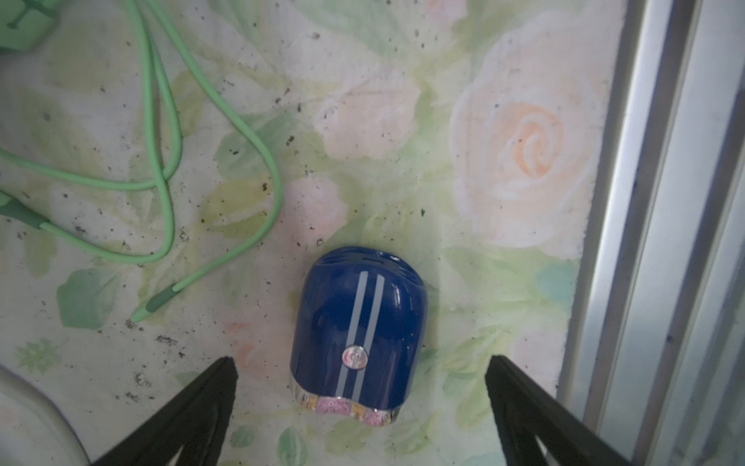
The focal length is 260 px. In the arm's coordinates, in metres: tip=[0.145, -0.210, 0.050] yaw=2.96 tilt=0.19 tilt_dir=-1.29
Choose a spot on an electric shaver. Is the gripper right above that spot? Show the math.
Electric shaver: at (359, 322)
Where the gripper would land: (366, 358)
Error right in the picture ≈ -0.003 m
Error up in the picture ≈ 0.014 m
Picture right, in the arm's axes = (cos(yaw), sin(yaw)) = (cos(2.96), sin(2.96)) = (-0.984, 0.181)
Picture up, in the arm's axes = (-sin(yaw), cos(yaw)) = (-0.181, -0.984)
Move = error right · picture right + error up · picture up = -0.003 · (-0.984, 0.181) + 0.014 · (-0.181, -0.984) = (0.000, -0.014) m
Target = tip + move = (0.145, -0.210) + (0.000, -0.014) = (0.145, -0.224) m
Length of the move = √(0.000² + (-0.014)²) = 0.014 m
Lined up (within 0.02 m)? 0.014 < 0.02, so yes
